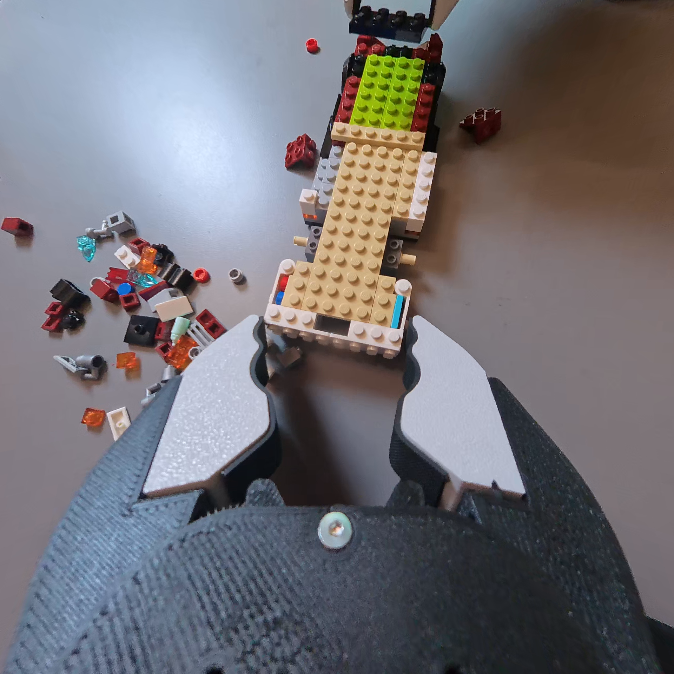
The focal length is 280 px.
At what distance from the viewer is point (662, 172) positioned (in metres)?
0.15

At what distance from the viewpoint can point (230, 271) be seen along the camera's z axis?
15.7 centimetres

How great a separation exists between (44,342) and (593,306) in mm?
298

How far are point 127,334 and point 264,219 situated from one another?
0.328 ft

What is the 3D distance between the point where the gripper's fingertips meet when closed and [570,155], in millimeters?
165

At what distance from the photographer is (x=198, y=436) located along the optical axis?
2.77 inches

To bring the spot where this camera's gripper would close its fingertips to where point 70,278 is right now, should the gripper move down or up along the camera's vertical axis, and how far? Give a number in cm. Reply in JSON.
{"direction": "up", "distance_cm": 2.6}

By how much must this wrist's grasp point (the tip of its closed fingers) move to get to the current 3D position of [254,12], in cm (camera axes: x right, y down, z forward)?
(-6.0, -22.8, 6.2)

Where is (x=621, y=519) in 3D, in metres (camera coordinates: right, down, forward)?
(0.123, 0.079, 0.122)

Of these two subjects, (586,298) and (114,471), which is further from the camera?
(586,298)

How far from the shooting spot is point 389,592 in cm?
4.3

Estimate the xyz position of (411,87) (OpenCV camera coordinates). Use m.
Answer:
(0.040, -0.133, 0.151)

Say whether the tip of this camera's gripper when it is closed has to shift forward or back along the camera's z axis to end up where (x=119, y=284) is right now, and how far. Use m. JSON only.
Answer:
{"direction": "forward", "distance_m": 0.022}

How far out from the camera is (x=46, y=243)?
176mm

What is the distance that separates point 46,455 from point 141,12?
317 mm

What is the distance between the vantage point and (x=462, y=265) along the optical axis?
0.503ft

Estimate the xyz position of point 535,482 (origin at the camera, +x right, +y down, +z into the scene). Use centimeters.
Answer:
(4.3, 3.2, 6.2)

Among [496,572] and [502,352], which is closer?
[496,572]

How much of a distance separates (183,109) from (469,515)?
267 mm

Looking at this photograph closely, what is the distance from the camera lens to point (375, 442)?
13.7 centimetres

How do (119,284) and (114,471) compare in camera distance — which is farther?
(119,284)

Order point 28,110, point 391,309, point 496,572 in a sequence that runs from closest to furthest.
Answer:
point 496,572
point 391,309
point 28,110

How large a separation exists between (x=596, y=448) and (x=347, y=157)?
0.603 ft

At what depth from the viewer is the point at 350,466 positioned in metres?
0.14

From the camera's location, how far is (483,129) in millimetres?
162

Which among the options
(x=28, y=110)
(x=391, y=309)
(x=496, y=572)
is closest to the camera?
(x=496, y=572)

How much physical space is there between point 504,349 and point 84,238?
0.25 m
